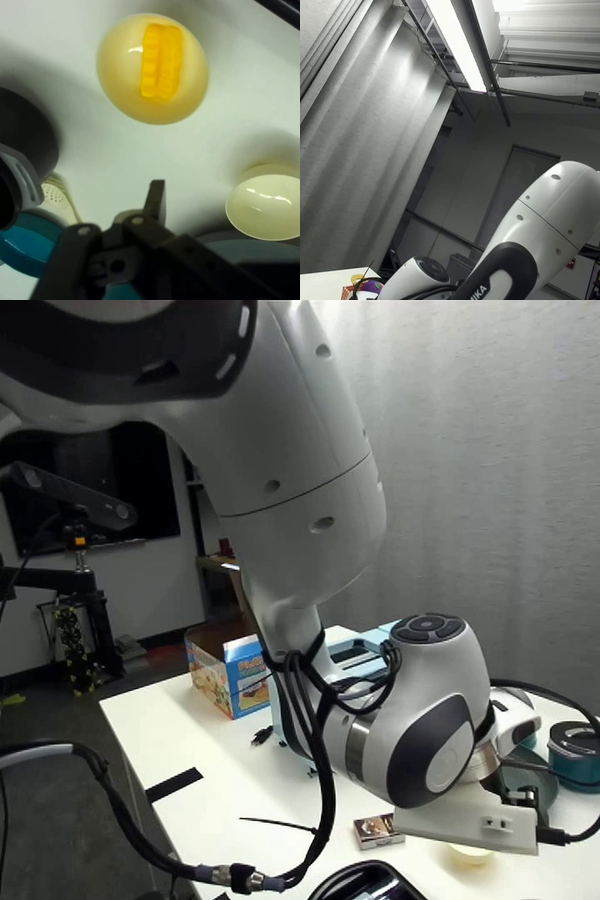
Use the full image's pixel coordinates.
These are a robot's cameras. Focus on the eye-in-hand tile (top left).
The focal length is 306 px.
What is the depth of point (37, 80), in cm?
27.4
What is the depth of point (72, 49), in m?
0.250
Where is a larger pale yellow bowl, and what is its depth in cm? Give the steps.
Pixel: (115, 79)
Endpoints: (96, 69), (207, 69)
Apparent size = 207 - 96 = 111 px
Real size ~ 8.2 cm
Distance from the camera = focal length * real size / apparent size = 306 * 8.2 / 111 = 22.6 cm
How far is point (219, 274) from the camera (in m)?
0.081
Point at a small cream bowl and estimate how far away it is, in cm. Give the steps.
Pixel: (274, 206)
Endpoints: (245, 234), (299, 178)
Apparent size = sqrt((299 - 245)**2 + (234 - 178)**2) = 78 px
Real size ~ 7.4 cm
Distance from the camera = focal length * real size / apparent size = 306 * 7.4 / 78 = 29.0 cm
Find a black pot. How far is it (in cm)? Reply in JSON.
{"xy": [3, 121], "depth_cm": 24.9}
